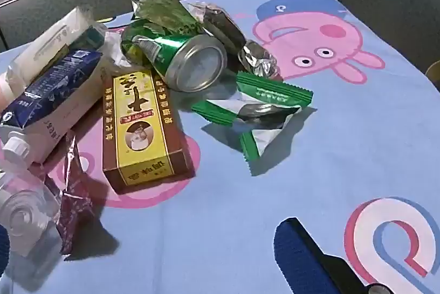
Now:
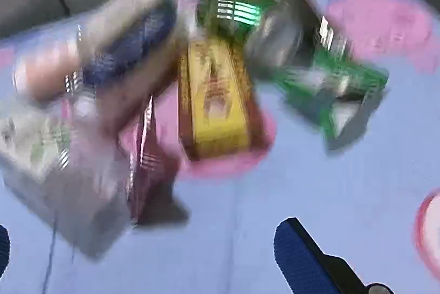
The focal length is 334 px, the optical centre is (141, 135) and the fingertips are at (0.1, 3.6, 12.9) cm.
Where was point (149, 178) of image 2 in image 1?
[77, 211]
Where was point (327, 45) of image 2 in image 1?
[250, 67]
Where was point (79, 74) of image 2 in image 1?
[9, 112]
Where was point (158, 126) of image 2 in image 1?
[83, 161]
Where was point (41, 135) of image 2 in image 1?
out of view
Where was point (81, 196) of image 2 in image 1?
[13, 231]
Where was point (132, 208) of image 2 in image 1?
[63, 240]
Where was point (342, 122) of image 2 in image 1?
[264, 142]
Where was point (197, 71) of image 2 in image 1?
[121, 103]
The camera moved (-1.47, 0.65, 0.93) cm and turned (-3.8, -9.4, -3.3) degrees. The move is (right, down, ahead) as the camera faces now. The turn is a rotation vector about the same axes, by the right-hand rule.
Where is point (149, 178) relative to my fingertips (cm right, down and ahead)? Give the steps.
Same point in image 1: (77, 211)
Lens distortion: too large to triangulate
Estimated depth ≈ 22.2 cm
Right of the camera = (x − centre x) × depth / focal length = (149 − 141) × 22.2 / 334 = 0.5 cm
Down from the camera = (y − centre y) × depth / focal length = (178 − 135) × 22.2 / 334 = 2.9 cm
From the fingertips = (right, down, depth) − fingertips = (0.5, 2.9, 22.2) − (0.1, 3.6, 12.9) = (0.4, -0.7, 9.3) cm
If I closed now, would that point be between the fingertips? no
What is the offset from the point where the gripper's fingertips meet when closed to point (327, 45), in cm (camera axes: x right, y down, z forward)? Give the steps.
Same point in image 1: (250, 67)
Lens distortion: too large to triangulate
Estimated depth ≈ 24.6 cm
Right of the camera ≈ 15.8 cm
Down from the camera ≈ -7.7 cm
From the fingertips = (right, down, depth) − fingertips = (15.8, -7.7, 24.6) − (0.1, 3.6, 12.9) = (15.7, -11.3, 11.7) cm
If I closed now, would that point be between the fingertips? no
